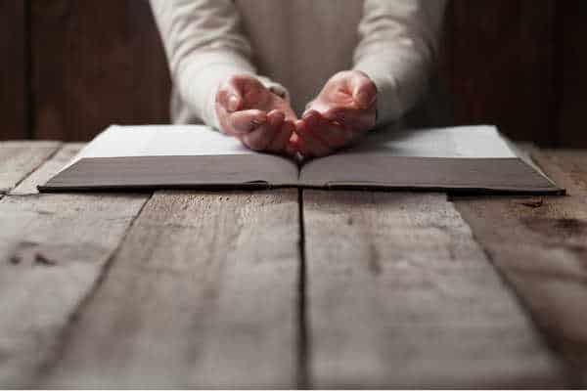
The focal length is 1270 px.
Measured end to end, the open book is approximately 0.425 meters.
